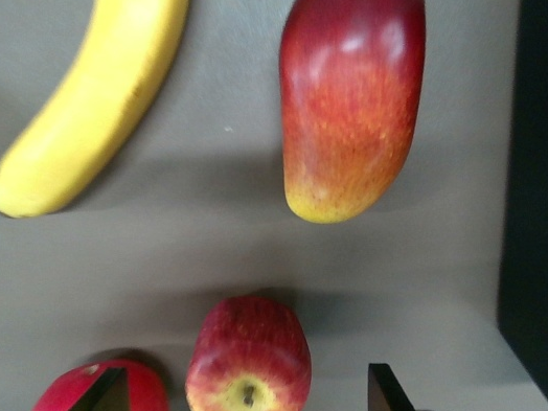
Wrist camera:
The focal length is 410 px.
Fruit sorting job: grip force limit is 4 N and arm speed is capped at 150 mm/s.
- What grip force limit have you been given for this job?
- 4 N
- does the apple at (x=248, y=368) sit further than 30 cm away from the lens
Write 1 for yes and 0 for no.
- 0
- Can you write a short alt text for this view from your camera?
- Several pieces of fruit or fruit models spread out on a plain grey surface, seen from a gripper camera.
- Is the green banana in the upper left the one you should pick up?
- There is a banana in the upper left, but it is yellow rather than green.
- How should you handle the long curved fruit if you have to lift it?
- Grip it gently across its narrow width near the middle so it stays balanced and isn't squashed.
